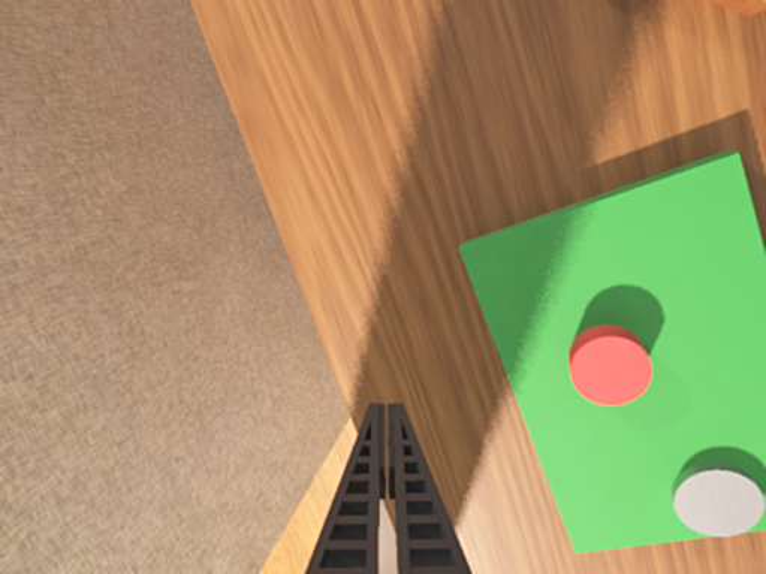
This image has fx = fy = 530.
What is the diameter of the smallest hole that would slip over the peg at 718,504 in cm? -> about 4 centimeters
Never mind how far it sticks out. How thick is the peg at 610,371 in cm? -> about 3 centimeters
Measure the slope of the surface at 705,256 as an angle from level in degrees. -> about 0°
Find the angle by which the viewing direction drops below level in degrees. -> about 67°
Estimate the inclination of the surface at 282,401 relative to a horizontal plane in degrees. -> about 90°
